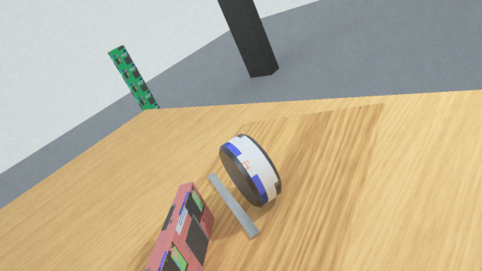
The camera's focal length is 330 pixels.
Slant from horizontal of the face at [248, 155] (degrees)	40
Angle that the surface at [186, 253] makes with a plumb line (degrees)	0
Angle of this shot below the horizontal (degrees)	24
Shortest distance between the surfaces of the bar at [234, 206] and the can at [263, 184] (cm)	1.1
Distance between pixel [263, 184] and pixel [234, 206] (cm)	7.6
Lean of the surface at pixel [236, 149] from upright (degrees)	71
